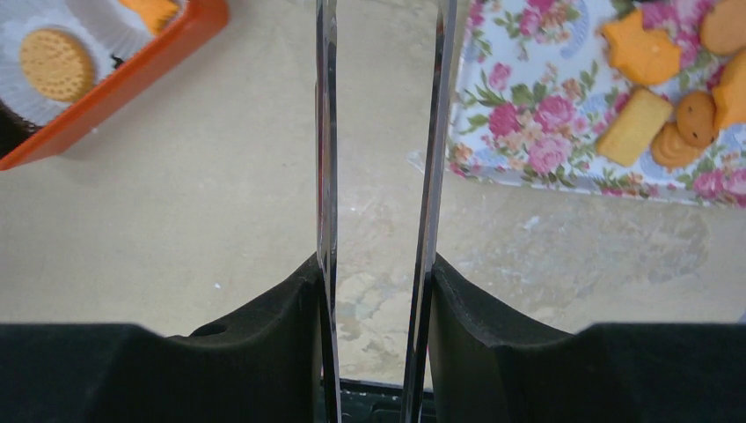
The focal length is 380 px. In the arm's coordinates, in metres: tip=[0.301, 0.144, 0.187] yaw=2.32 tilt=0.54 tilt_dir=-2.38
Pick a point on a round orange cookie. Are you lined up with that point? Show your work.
Round orange cookie: pixel (675, 154)
Spot straight below the gripper: (379, 160)
Offset right in the picture ≈ 0.236 m
Offset up in the picture ≈ 0.009 m
Picture right, in the arm's axes = (cos(yaw), sin(yaw)) = (cos(2.32), sin(2.32)) = (-0.681, 0.732)
Picture up, in the arm's axes = (-sin(yaw), cos(yaw)) = (-0.732, -0.681)
Move = offset right * picture right + offset up * picture up = 0.236 * (-0.681, 0.732) + 0.009 * (-0.732, -0.681) = (-0.167, 0.167) m
New position = tip + move = (0.301, 0.144) + (-0.167, 0.167) = (0.134, 0.311) m
Distance to move = sqrt((-0.167)^2 + 0.167^2) = 0.236 m
Lined up (within 0.02 m)? 0.236 >= 0.02, so no
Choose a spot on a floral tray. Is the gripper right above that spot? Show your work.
Floral tray: pixel (542, 92)
Spot straight below the gripper: (379, 160)
Offset right in the picture ≈ 0.126 m
Offset up in the picture ≈ 0.055 m
Picture right, in the arm's axes = (cos(yaw), sin(yaw)) = (cos(2.32), sin(2.32)) = (-0.681, 0.732)
Picture up, in the arm's axes = (-sin(yaw), cos(yaw)) = (-0.732, -0.681)
Move = offset right * picture right + offset up * picture up = 0.126 * (-0.681, 0.732) + 0.055 * (-0.732, -0.681) = (-0.126, 0.055) m
New position = tip + move = (0.301, 0.144) + (-0.126, 0.055) = (0.175, 0.199) m
Distance to move = sqrt((-0.126)^2 + 0.055^2) = 0.137 m
Lined up (within 0.02 m)? 0.137 >= 0.02, so no
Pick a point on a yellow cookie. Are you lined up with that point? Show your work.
Yellow cookie: pixel (55, 59)
Spot straight below the gripper: (379, 160)
Offset right in the picture ≈ -0.230 m
Offset up in the picture ≈ 0.077 m
Picture right, in the arm's axes = (cos(yaw), sin(yaw)) = (cos(2.32), sin(2.32)) = (-0.681, 0.732)
Picture up, in the arm's axes = (-sin(yaw), cos(yaw)) = (-0.732, -0.681)
Move = offset right * picture right + offset up * picture up = -0.230 * (-0.681, 0.732) + 0.077 * (-0.732, -0.681) = (0.100, -0.221) m
New position = tip + move = (0.301, 0.144) + (0.100, -0.221) = (0.401, -0.077) m
Distance to move = sqrt(0.100^2 + (-0.221)^2) = 0.243 m
Lined up (within 0.02 m)? 0.243 >= 0.02, so no
